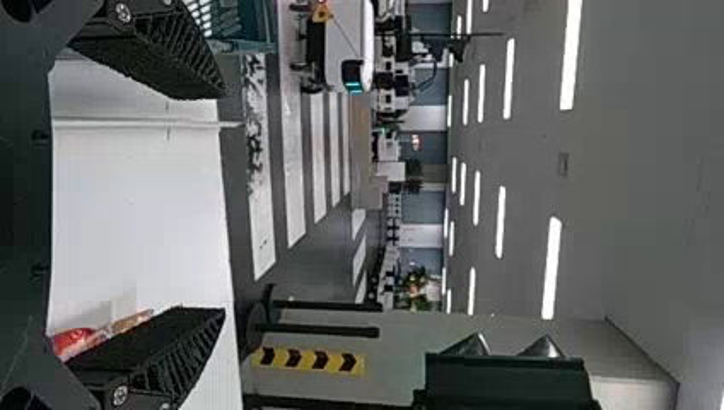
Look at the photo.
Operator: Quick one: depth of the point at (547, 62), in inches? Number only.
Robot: 174.2
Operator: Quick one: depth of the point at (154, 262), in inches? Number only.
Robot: 19.5
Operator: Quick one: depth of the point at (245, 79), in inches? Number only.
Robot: 95.0
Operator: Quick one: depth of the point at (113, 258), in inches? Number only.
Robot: 16.8
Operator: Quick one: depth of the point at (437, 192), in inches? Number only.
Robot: 500.5
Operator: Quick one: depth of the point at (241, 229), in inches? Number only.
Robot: 95.3
